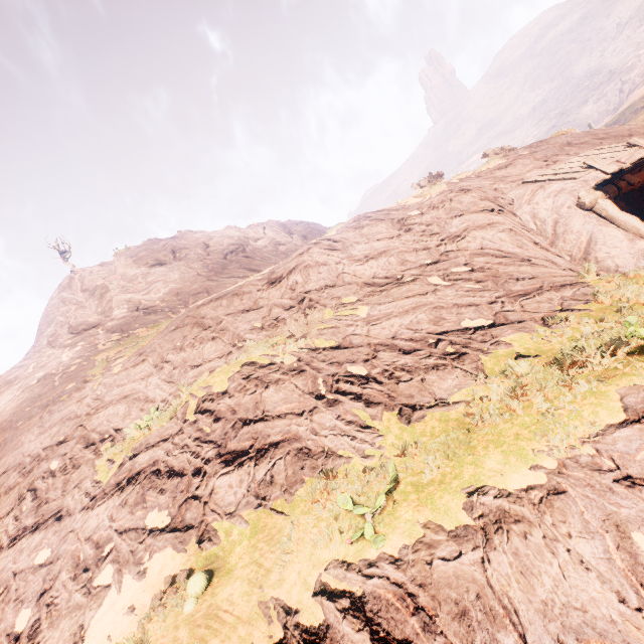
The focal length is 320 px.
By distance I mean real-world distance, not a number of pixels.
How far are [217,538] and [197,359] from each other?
642 cm

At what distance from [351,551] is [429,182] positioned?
1414 cm

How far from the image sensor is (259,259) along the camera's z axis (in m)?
32.5

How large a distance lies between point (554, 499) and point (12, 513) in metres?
11.9

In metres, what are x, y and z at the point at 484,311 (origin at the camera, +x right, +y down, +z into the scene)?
(3.39, -0.22, 6.73)

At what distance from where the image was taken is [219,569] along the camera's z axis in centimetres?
407

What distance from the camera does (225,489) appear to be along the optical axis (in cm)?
523

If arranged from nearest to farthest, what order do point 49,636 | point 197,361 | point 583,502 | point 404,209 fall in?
1. point 583,502
2. point 49,636
3. point 197,361
4. point 404,209

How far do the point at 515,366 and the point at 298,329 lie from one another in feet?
15.6

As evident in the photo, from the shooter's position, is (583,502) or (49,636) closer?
(583,502)

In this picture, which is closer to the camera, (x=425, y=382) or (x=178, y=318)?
(x=425, y=382)

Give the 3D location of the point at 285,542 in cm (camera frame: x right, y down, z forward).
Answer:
(-43, 259, 378)

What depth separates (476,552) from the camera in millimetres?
2879

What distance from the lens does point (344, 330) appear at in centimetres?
767

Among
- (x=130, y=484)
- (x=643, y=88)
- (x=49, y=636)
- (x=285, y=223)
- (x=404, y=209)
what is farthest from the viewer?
(x=643, y=88)

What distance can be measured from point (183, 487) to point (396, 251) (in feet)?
28.2

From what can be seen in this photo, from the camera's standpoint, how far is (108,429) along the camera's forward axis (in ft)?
30.6

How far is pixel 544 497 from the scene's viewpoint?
2.99 m

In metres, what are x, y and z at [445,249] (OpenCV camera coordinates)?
(3.70, -2.19, 9.66)

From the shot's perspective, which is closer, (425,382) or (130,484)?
(425,382)

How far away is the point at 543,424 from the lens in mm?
3658

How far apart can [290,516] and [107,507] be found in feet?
13.6

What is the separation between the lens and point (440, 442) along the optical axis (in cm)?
411
